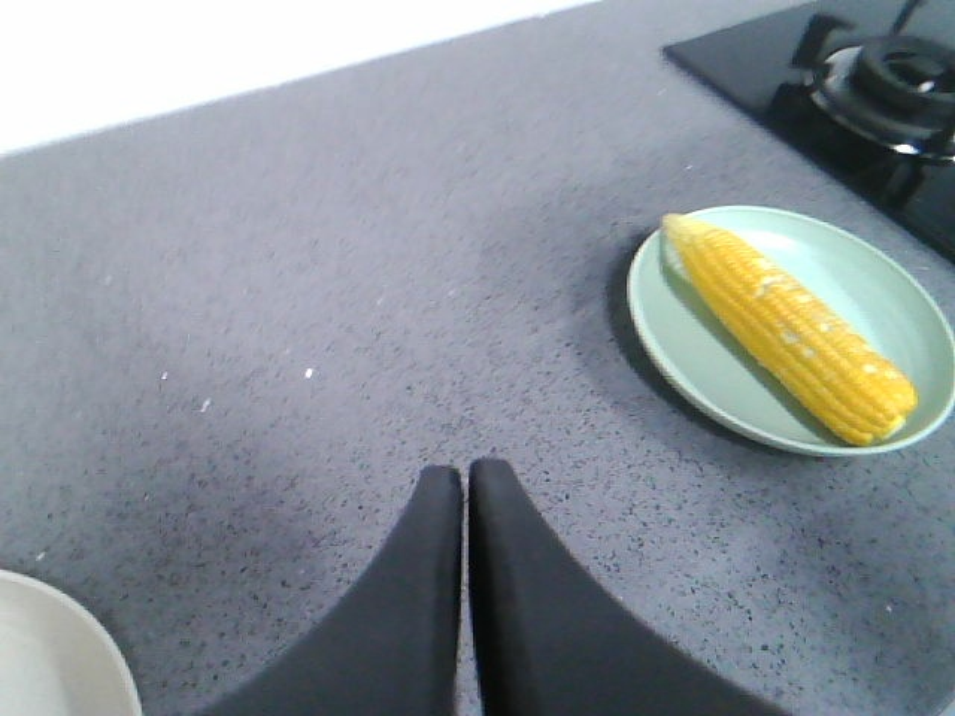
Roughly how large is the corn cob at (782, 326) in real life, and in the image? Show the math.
Physical size ≈ 18.1 cm
Edge pixels: (663, 220), (897, 428)
Size in the image = √((897 − 663)² + (428 − 220)²) = 313 px
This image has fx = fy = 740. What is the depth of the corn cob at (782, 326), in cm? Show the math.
Distance = focal length × physical size / size in the image = 740 × 18.1 / 313 = 42.8 cm
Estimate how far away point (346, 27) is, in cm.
62.4
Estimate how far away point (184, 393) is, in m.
0.410
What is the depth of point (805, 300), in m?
0.425
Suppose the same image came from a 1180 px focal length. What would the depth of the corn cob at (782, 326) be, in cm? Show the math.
Distance = focal length × physical size / size in the image = 1180 × 18.1 / 313 = 68.2 cm
